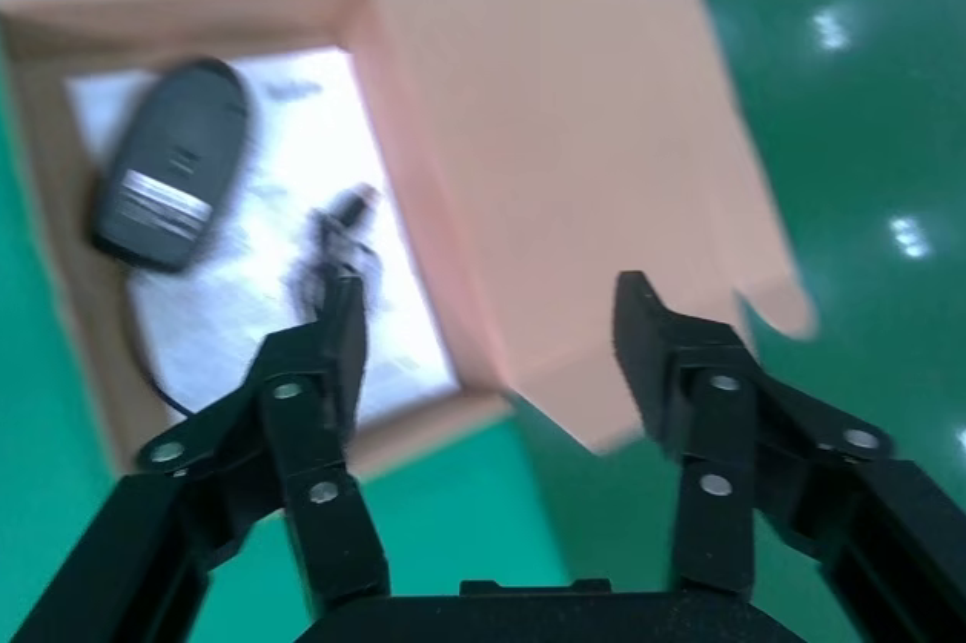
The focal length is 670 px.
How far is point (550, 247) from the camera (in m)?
0.375
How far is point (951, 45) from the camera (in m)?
0.635
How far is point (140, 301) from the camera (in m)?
0.327
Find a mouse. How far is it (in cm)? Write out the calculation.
Location: (175, 164)
Opposite edges: (128, 262), (224, 63)
Span in pixels = sqrt((224 - 128)^2 + (262 - 63)^2) = 221 px
Actual span: about 11.3 cm
Depth = focal length * actual span / span in pixels = 670 * 11.3 / 221 = 34.3 cm
